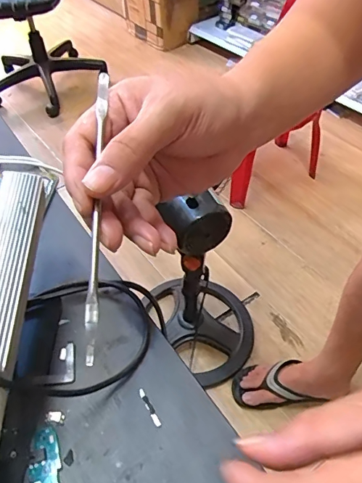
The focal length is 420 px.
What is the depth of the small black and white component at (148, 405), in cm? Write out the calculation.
Opposite edges: (140, 388), (159, 427)
Real size ≈ 2.6 cm
Size in the image = sqrt((159 - 140)^2 + (427 - 388)^2) = 43 px
Depth = focal length * real size / size in the image = 420 * 2.6 / 43 = 25.4 cm
